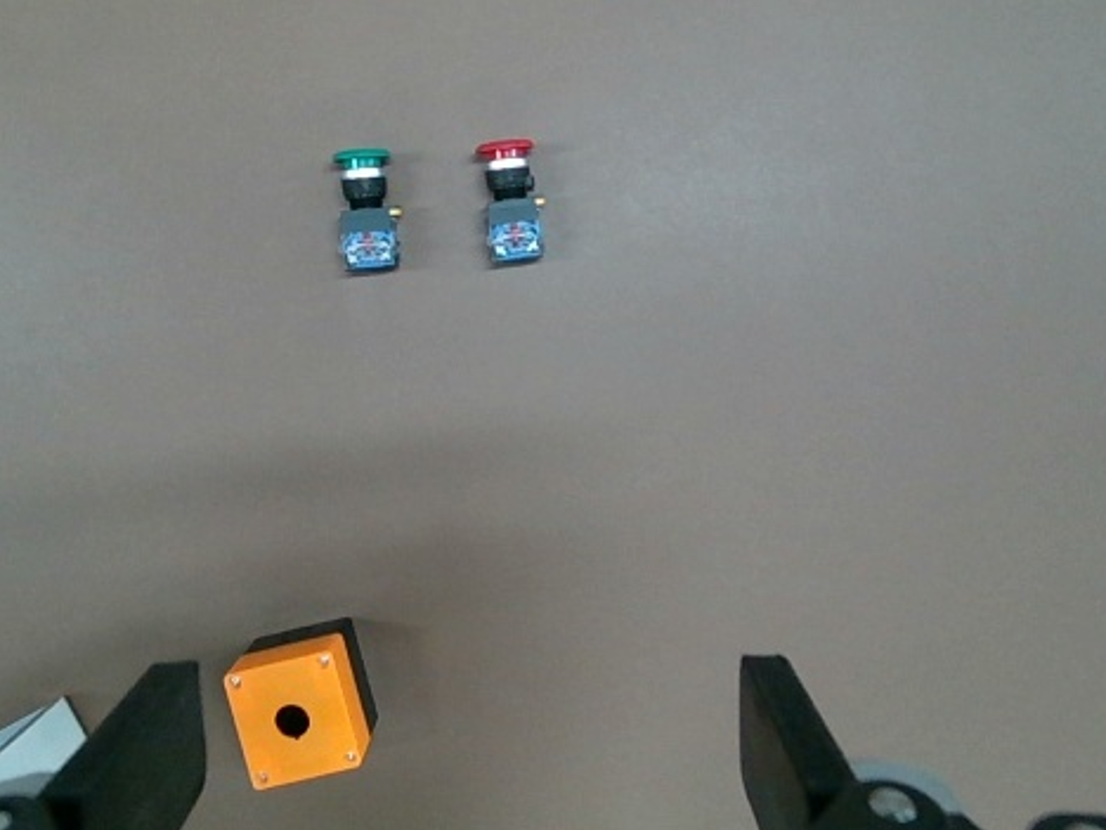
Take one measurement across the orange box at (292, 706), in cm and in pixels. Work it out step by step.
Physical span ~ 8.6 cm
Edges: (236, 721), (369, 688)
Span in the image = sqrt((369 - 236)**2 + (721 - 688)**2) = 137 px
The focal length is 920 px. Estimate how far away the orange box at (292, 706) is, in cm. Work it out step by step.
Depth = focal length * physical span / span in the image = 920 * 8.6 / 137 = 57.8 cm
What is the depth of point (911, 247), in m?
0.617
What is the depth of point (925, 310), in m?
0.619
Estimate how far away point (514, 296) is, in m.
0.623
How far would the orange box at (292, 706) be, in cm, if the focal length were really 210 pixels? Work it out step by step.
Depth = focal length * physical span / span in the image = 210 * 8.6 / 137 = 13.2 cm
